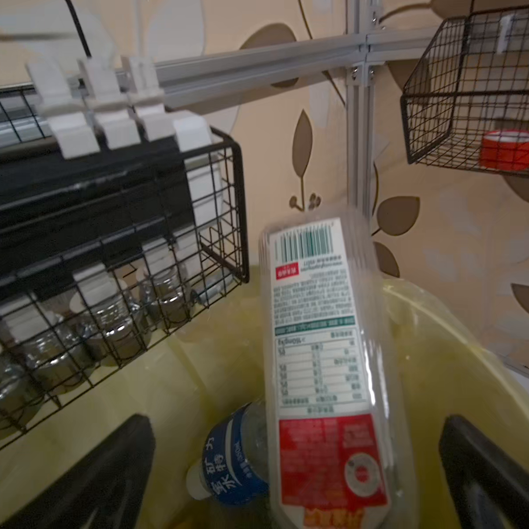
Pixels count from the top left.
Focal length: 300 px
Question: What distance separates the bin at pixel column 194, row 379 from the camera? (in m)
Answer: Roughly 0.248 metres.

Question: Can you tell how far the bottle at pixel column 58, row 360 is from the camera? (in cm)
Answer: Close to 12.4 centimetres.

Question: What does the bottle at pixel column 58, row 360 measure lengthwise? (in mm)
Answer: Roughly 44 millimetres at its longest.

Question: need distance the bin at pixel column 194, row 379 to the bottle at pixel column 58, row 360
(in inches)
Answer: approx 5.3 inches

